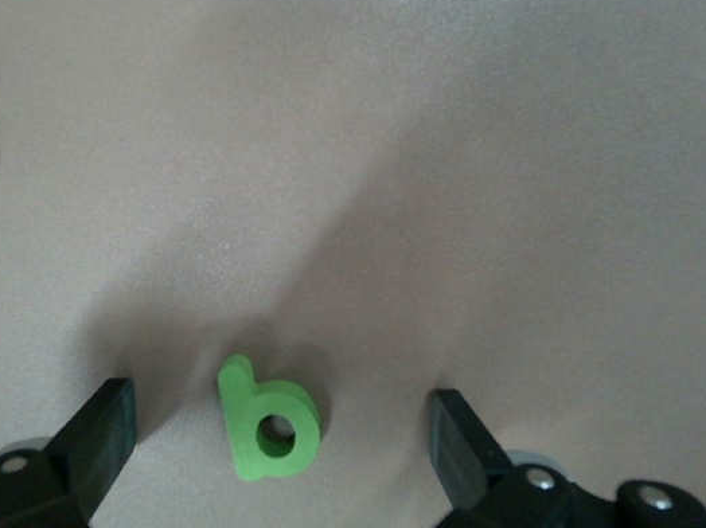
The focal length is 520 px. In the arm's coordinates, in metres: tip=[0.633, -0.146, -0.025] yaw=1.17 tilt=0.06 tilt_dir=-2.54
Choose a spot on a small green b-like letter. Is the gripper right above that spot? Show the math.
Small green b-like letter: at (266, 417)
Going straight down, the gripper lands at: (284, 408)
Gap right in the picture ≈ -0.002 m
Gap up in the picture ≈ 0.007 m
Picture right, in the arm's axes = (cos(yaw), sin(yaw)) = (cos(1.17), sin(1.17)) = (0.390, 0.921)
Picture up, in the arm's axes = (-sin(yaw), cos(yaw)) = (-0.921, 0.390)
Move = gap right * picture right + gap up * picture up = -0.002 * (0.390, 0.921) + 0.007 * (-0.921, 0.390) = (-0.007, 0.001) m
Goal = tip + move = (0.633, -0.146) + (-0.007, 0.001) = (0.626, -0.145) m
Length of the move = sqrt((-0.007)^2 + 0.001^2) = 0.007 m
Lined up (within 0.02 m)? 0.007 < 0.02, so yes
